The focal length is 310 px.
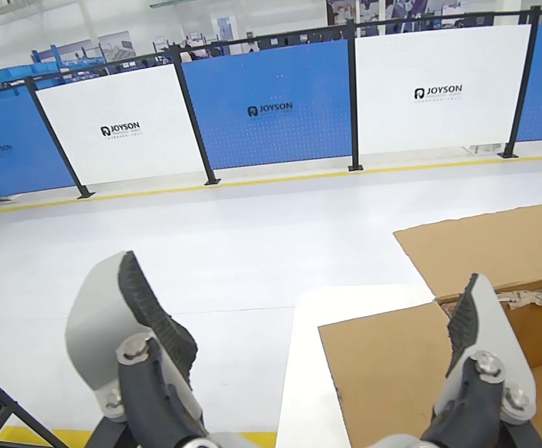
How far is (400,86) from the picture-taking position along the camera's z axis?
2577 millimetres

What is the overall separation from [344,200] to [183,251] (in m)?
1.279

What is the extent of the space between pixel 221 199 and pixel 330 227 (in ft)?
3.725

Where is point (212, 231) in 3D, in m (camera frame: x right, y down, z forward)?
(-0.429, 0.061, 2.345)

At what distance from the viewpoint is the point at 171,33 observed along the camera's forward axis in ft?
29.019

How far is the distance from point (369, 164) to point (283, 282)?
1.812 meters

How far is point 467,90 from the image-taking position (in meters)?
2.497

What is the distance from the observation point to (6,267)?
238.6 cm

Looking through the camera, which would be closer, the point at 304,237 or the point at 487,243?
the point at 487,243

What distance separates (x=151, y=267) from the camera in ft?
6.706

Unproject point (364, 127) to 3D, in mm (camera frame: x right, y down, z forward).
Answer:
(838, -864, 2779)

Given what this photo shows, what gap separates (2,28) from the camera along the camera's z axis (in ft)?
28.912

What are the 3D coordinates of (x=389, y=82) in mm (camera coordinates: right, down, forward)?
(985, -1175, 2577)

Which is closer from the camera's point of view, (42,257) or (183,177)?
(42,257)

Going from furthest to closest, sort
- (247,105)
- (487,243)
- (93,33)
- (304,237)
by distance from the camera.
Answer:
(93,33)
(247,105)
(304,237)
(487,243)

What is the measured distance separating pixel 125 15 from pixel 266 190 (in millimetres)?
8529

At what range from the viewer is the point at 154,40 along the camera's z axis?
895.6cm

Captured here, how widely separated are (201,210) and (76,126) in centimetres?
155.8

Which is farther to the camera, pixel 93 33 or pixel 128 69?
pixel 93 33

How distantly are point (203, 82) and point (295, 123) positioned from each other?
84.5 cm

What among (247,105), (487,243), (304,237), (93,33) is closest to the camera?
(487,243)

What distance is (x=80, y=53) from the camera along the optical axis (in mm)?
9012

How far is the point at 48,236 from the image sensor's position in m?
2.733
